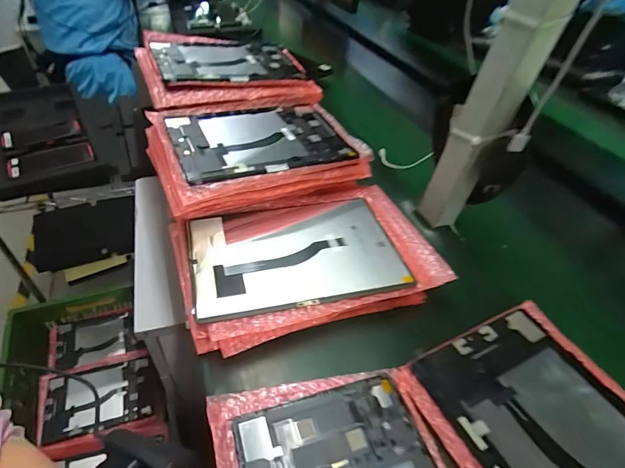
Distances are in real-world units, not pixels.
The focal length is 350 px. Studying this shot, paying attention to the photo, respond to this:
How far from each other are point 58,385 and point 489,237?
3.346ft

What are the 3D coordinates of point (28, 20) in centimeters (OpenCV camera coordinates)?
(-98.9, -74.3, 113.1)

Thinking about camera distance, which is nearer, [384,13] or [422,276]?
[422,276]

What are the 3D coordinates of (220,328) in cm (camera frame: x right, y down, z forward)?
(-9.5, 9.6, 34.9)

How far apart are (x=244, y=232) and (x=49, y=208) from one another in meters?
1.00

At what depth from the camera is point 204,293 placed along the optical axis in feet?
1.23

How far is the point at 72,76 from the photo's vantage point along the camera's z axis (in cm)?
111.5

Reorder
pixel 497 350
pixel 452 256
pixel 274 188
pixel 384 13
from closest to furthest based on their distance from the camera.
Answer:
pixel 497 350 → pixel 274 188 → pixel 452 256 → pixel 384 13

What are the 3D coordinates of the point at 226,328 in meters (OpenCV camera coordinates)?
(-0.088, 0.096, 0.348)

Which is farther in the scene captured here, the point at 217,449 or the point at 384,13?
the point at 384,13

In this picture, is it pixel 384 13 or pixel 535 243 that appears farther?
pixel 384 13

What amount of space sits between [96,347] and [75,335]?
7.8 centimetres

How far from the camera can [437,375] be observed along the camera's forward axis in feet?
1.20

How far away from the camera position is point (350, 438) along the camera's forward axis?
1.064 feet

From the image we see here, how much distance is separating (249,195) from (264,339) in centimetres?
18.2

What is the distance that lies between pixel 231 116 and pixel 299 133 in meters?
0.11

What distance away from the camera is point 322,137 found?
0.54 meters

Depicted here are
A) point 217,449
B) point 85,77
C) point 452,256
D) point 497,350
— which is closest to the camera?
point 217,449

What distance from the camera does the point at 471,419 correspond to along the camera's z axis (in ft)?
1.12

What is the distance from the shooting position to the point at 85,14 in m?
1.03

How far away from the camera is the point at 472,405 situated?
0.35 m

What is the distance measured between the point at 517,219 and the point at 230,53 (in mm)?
548

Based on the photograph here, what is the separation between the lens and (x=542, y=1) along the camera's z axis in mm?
350
